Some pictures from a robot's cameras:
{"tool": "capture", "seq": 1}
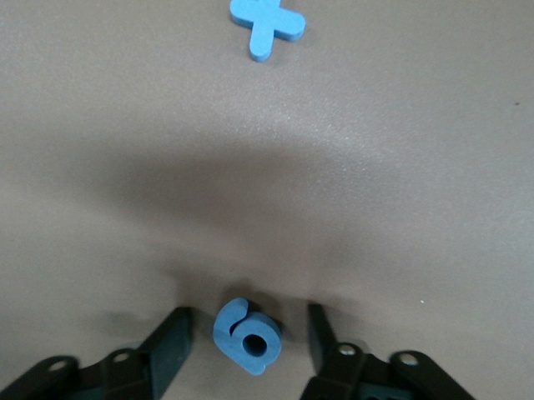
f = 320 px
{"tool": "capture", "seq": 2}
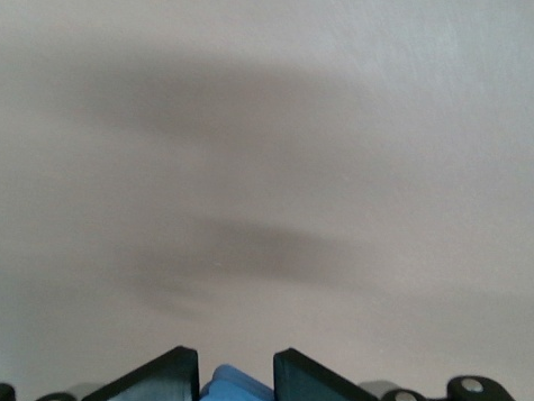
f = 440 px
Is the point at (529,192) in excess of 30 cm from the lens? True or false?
false

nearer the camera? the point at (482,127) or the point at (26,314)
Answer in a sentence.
Of the point at (482,127) and the point at (26,314), nearest the camera position is the point at (482,127).

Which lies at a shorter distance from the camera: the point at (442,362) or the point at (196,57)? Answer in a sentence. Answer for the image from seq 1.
Depth-wise, of the point at (442,362) and the point at (196,57), the nearer is the point at (196,57).

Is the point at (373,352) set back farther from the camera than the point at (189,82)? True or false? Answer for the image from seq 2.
true

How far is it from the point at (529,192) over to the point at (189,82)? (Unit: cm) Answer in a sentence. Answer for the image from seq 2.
Going straight from the point at (529,192) to the point at (189,82) covers 18.2 cm.

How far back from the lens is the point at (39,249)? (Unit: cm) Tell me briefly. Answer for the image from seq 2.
The depth at the point at (39,249) is 25.2 cm.

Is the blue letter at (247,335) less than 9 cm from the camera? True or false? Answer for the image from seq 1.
false

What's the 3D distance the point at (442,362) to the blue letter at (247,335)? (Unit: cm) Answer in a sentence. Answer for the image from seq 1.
From the point at (442,362) to the blue letter at (247,335) it is 9.4 cm.

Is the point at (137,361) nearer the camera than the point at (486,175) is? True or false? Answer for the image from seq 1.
true

